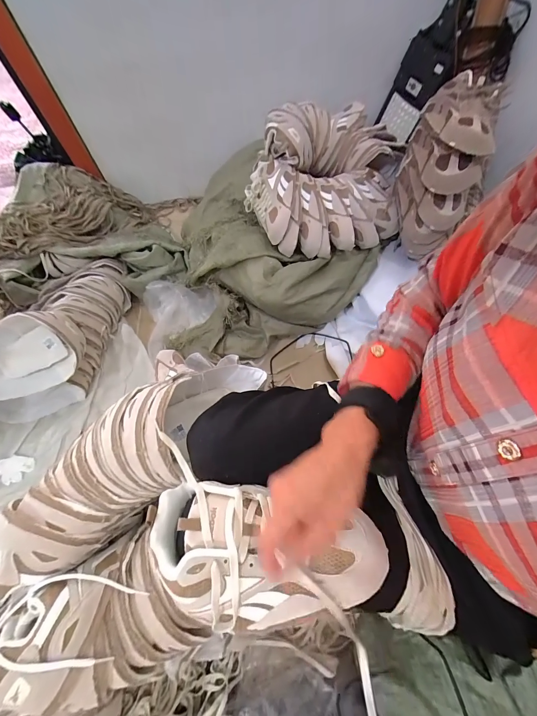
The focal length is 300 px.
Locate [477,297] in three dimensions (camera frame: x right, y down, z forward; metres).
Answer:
(0.139, -0.040, 0.198)

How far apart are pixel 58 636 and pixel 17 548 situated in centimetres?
11.0

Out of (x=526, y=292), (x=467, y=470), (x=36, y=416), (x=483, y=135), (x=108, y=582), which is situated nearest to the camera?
(x=526, y=292)

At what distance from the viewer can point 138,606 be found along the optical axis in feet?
1.22

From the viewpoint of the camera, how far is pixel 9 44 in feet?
2.64

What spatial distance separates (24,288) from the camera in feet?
2.93

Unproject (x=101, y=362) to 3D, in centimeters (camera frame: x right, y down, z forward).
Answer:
(-51.6, 1.3, 91.6)

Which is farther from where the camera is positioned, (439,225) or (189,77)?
(439,225)

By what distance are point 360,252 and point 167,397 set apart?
689 mm

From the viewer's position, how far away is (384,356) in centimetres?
29.9

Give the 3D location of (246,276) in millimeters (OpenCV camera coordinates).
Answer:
(-62, -230, 835)

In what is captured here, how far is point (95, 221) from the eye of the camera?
1.02 metres

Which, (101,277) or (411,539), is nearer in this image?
(411,539)

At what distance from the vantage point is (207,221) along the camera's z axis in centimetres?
95.3

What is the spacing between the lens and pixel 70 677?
321 mm

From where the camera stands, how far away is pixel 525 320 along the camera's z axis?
17.5 centimetres

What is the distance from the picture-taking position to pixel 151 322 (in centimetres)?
102.1

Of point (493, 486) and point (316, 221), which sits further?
point (316, 221)

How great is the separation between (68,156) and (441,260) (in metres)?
1.45

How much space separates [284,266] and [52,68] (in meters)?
0.81

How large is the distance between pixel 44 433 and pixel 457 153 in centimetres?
121.2

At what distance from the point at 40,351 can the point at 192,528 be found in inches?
27.29

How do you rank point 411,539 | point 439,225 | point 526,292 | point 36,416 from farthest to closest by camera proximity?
point 36,416
point 439,225
point 411,539
point 526,292
